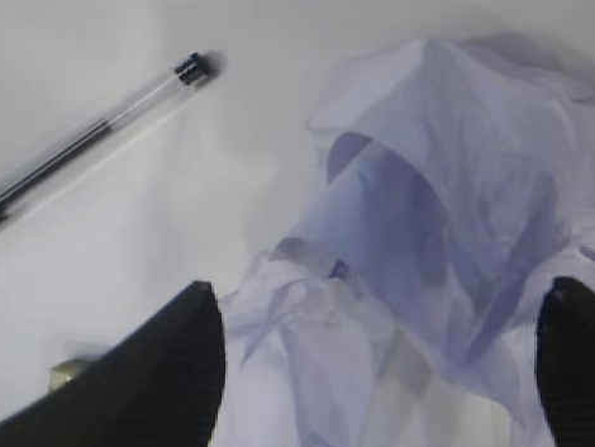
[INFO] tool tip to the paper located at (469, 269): 2 cm.
